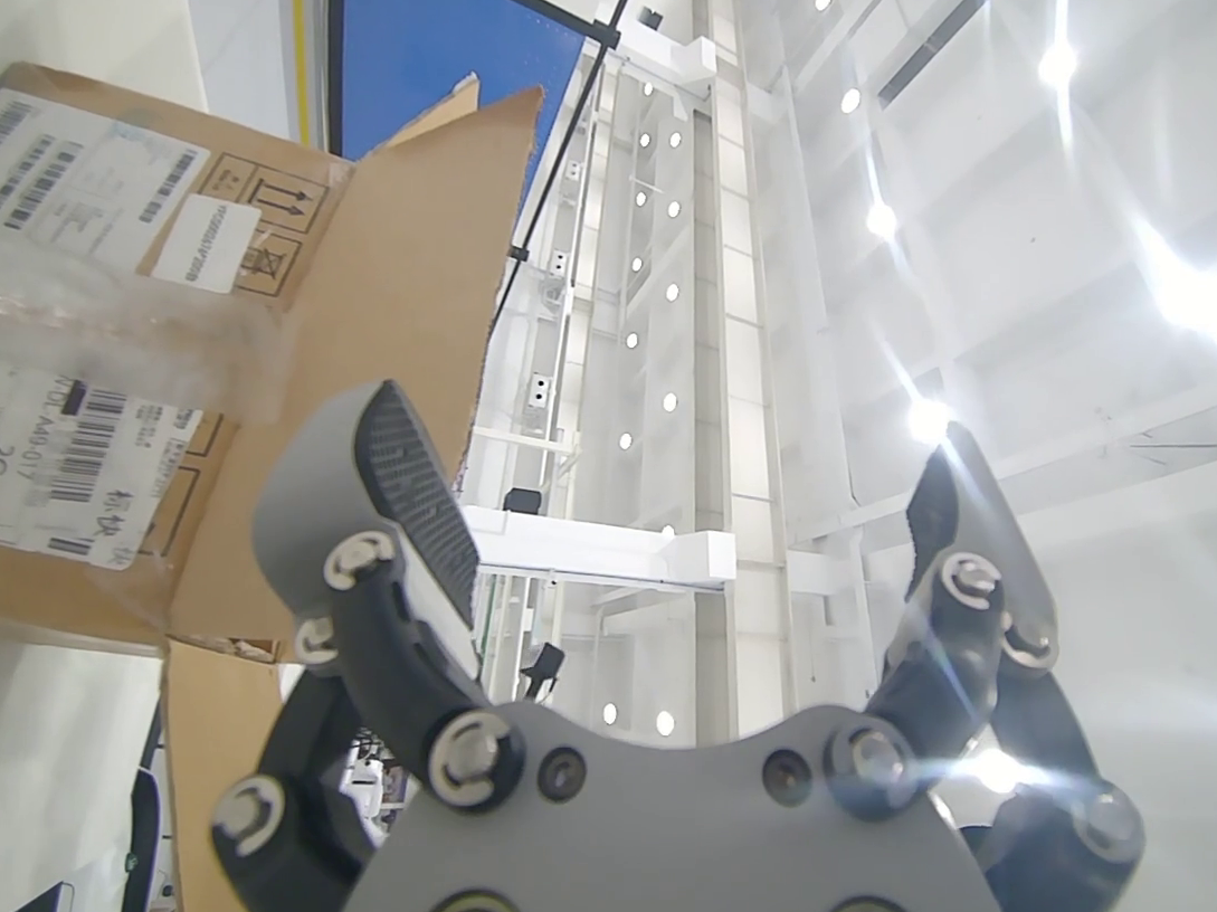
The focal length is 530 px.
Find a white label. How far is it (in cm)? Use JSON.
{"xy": [205, 249], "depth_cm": 21.7}
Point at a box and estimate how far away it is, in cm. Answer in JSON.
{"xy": [378, 257], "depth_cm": 21.8}
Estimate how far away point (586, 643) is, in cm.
619.4
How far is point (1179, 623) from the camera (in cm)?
272.7
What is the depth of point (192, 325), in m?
0.20
